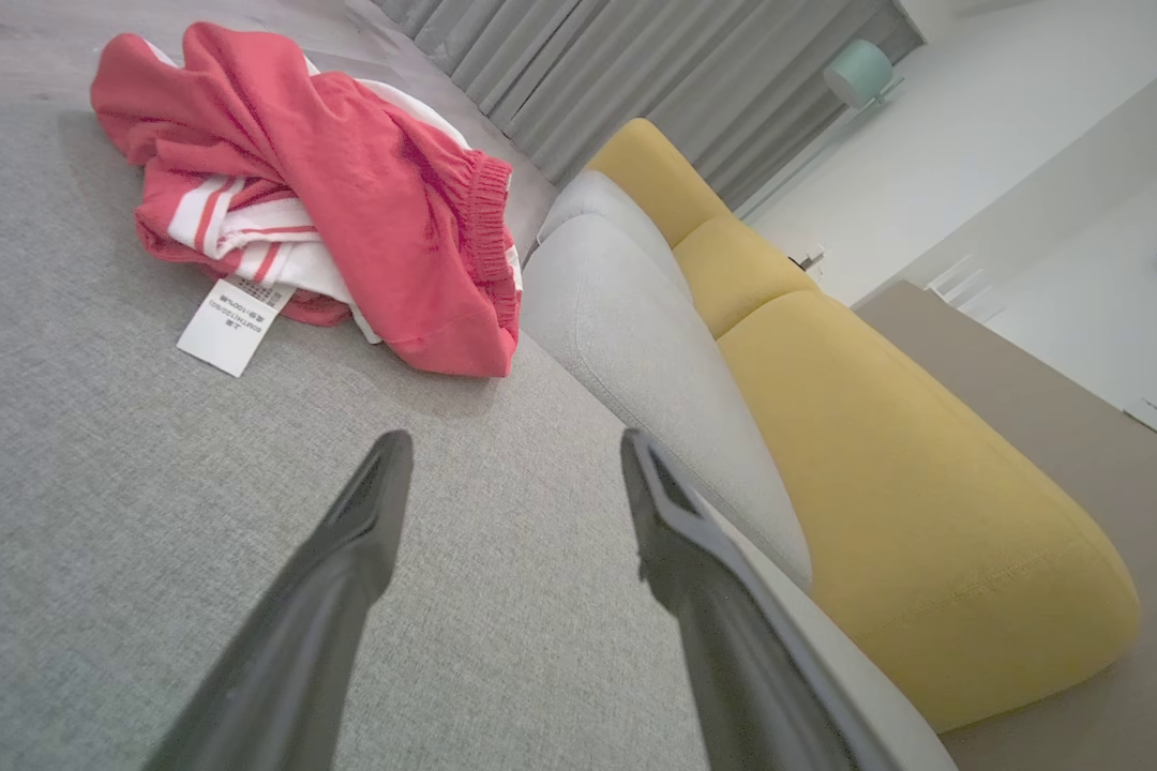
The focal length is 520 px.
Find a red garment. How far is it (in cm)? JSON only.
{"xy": [231, 116], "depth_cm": 22.0}
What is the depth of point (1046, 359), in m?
1.41
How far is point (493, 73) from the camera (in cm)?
332.0
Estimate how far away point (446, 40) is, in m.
3.26
